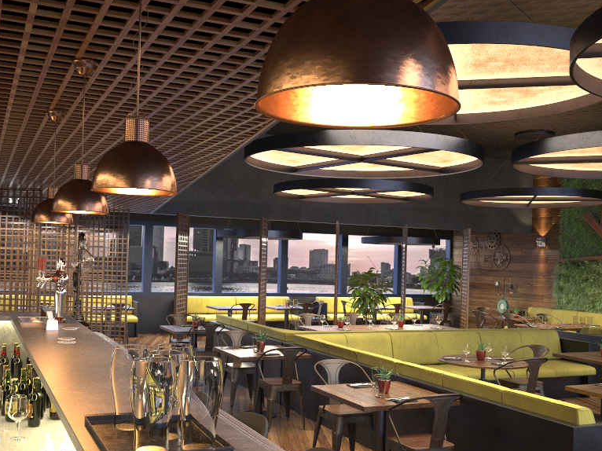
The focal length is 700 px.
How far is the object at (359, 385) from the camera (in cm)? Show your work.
Endpoints: (347, 385), (373, 385)
True span ≈ 22.7 cm
Apparent span = 373 − 347 = 26 px
Distance from the camera = focal length × true span ÷ apparent span = 700 × 22.7 ÷ 26 = 611.2 cm
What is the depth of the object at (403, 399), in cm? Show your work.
Endpoints: (387, 399), (419, 397)
True span ≈ 25.3 cm
Apparent span = √((419 − 387)² + (399 − 397)²) = 32 px
Distance from the camera = focal length × true span ÷ apparent span = 700 × 25.3 ÷ 32 = 553.4 cm
